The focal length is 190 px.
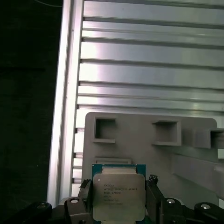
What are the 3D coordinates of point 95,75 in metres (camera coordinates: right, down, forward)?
(-0.028, -0.062, 0.317)

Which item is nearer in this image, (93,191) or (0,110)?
(93,191)

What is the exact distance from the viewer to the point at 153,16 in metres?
0.34

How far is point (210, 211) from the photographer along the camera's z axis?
0.10 metres

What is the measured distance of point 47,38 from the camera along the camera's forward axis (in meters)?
1.20

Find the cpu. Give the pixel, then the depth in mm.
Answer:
[118, 198], 147 mm

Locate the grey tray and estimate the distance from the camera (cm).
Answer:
(145,122), 30.3 cm

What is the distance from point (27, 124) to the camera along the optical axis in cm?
112.2

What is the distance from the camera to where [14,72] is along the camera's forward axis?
1.16 metres

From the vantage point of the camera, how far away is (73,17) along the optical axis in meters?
0.33

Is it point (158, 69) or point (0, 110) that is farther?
point (0, 110)

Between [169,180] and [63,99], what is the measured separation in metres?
0.22

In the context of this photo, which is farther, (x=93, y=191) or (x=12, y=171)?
(x=12, y=171)

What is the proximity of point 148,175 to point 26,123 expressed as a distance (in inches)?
39.99

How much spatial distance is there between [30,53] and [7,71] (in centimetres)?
18.4

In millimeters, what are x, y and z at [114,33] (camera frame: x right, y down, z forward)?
(5, -140, 329)

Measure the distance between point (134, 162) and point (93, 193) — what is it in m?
0.15

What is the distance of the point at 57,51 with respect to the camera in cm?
119.0

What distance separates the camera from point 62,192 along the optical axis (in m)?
0.29
